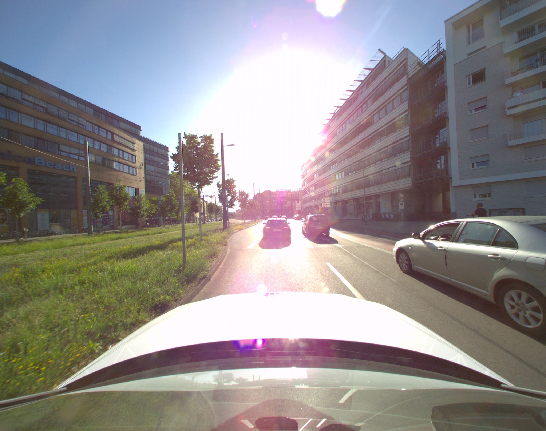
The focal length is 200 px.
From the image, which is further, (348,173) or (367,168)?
(348,173)

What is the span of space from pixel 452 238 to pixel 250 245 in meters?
8.48

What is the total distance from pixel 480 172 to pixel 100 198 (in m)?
51.0

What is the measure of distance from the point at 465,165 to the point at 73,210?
5934cm

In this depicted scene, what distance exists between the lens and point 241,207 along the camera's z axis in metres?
34.0

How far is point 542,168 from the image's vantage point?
1734cm

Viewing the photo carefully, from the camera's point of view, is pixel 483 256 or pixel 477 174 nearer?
pixel 483 256

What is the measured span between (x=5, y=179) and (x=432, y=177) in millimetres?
37131

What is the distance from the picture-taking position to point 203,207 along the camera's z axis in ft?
171

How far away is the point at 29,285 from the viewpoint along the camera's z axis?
15.3ft

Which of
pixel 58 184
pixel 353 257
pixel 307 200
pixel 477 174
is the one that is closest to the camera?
pixel 353 257

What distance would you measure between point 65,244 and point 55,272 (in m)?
13.2

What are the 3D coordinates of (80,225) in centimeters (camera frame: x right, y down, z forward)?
(-3684, 203, 3840)

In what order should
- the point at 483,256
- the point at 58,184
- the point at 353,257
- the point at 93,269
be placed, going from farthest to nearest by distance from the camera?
the point at 58,184 > the point at 353,257 > the point at 93,269 > the point at 483,256

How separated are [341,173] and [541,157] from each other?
29017 mm

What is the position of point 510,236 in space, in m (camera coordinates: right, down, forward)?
(3.75, 0.35, 3.28)

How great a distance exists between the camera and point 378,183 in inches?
1282

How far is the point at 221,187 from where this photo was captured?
73.9ft

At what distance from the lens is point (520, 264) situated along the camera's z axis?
2.65 m

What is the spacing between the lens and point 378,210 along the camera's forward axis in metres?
34.8

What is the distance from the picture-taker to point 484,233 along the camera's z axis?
10.8ft

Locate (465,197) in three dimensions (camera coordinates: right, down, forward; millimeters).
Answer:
(19880, -1763, 21533)

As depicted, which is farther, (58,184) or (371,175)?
(58,184)
